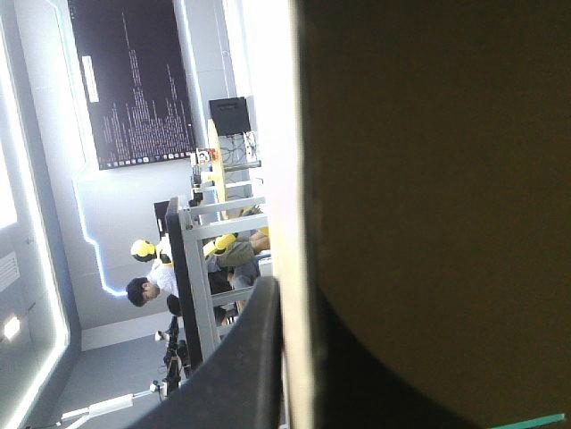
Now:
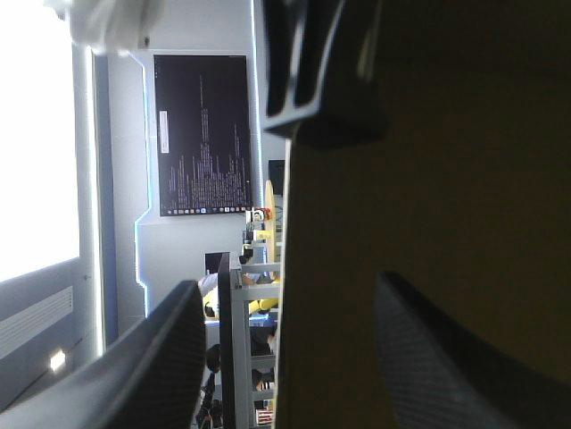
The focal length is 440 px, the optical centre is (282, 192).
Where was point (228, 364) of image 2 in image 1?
[189, 305]
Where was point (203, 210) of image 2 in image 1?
[146, 159]
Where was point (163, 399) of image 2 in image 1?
on the gripper
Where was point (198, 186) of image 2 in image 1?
[136, 134]
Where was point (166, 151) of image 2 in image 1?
[95, 100]
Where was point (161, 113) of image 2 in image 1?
[84, 58]
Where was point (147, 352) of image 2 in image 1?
on the gripper
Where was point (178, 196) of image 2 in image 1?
[116, 147]
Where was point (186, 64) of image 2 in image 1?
[105, 0]
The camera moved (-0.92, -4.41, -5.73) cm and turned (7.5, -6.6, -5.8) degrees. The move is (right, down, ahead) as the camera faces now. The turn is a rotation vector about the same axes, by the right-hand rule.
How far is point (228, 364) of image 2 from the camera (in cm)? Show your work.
Match in image 1: (189, 305)
Lens distortion: small
Corrected for the turn = (189, 305) rotated by (-7.5, 6.6, 5.8) degrees = (224, 358)
Parallax in y = 358 - 364 = -6 px, too small to triangulate
Depth by eye: about 182.7 cm
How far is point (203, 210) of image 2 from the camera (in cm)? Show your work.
Match in image 1: (146, 159)
Lens distortion: small
Corrected for the turn = (146, 159) rotated by (-7.5, 6.6, 5.8) degrees = (201, 206)
Parallax in y = 206 - 210 = -4 px, too small to triangulate
Depth by eye: about 587.3 cm
